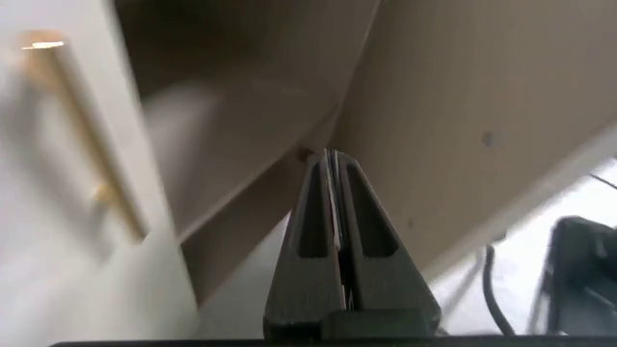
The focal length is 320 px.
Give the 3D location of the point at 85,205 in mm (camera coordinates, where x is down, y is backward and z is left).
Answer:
(20, -220, 157)

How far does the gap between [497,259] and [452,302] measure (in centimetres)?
16.5

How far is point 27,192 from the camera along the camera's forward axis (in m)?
0.178

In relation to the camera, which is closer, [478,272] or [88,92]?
[88,92]

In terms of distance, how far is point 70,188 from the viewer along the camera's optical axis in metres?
0.201

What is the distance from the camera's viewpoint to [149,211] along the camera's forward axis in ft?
0.950

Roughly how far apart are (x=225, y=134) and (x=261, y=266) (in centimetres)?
40.8

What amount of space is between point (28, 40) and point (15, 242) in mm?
128

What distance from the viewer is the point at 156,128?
46.7cm

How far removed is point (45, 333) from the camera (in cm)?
26.8

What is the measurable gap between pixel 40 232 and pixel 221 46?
50.3 centimetres

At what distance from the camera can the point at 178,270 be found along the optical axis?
1.387 feet

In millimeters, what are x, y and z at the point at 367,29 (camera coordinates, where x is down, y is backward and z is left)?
(-230, -486, -93)

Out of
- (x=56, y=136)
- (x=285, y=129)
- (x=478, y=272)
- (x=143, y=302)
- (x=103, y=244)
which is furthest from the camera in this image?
(x=478, y=272)

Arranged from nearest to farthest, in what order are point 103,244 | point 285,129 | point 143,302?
point 103,244 < point 143,302 < point 285,129

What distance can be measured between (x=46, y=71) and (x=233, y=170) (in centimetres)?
32.2

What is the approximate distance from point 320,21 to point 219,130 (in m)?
0.246

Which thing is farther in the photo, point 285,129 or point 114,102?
point 285,129

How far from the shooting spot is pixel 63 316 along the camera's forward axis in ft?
0.904

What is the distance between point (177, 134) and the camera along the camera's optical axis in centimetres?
47.2

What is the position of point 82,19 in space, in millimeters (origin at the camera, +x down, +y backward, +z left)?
(-76, -150, 109)

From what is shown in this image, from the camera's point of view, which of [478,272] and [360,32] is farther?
[478,272]

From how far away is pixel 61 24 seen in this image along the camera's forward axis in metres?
0.144
